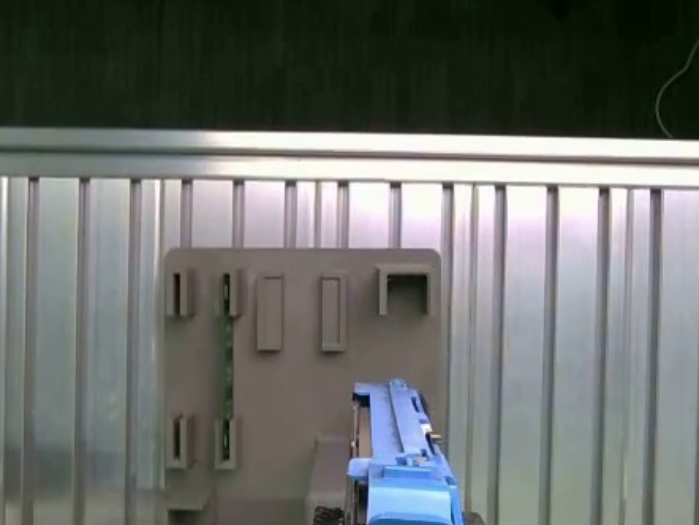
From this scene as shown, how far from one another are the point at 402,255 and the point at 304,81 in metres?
0.93

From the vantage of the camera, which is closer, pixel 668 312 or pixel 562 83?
pixel 668 312

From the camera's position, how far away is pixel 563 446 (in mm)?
474

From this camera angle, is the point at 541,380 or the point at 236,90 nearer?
the point at 541,380

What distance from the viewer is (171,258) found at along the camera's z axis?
0.47 m

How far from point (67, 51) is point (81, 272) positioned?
1.03m

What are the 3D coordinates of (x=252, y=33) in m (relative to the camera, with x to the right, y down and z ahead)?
(-0.203, -0.476, 1.311)

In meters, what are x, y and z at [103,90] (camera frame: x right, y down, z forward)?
(-0.514, -0.359, 1.317)

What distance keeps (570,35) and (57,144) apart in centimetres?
113.8

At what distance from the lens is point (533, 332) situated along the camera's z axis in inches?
18.71

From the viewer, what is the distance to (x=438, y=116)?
1305mm

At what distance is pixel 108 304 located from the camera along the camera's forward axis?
479 millimetres

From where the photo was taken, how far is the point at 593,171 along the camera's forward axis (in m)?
0.47

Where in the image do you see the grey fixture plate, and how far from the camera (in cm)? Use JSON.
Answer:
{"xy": [304, 359], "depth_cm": 46.4}

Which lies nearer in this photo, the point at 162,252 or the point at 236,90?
the point at 162,252

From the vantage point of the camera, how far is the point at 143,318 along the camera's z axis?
0.48 m

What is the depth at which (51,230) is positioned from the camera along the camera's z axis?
48.1cm

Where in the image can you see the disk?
(400, 494)

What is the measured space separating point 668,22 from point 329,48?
714mm
